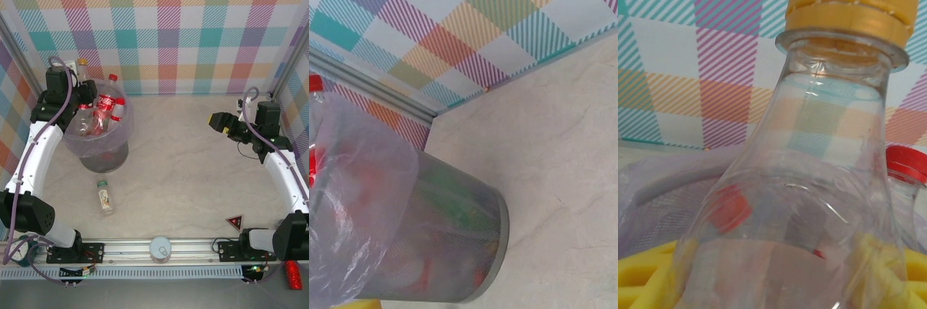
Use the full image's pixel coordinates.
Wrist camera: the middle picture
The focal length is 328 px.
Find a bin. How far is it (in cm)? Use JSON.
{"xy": [441, 241], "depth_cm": 43.1}
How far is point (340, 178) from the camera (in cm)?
32.5
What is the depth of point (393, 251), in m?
0.382
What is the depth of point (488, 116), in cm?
68.3
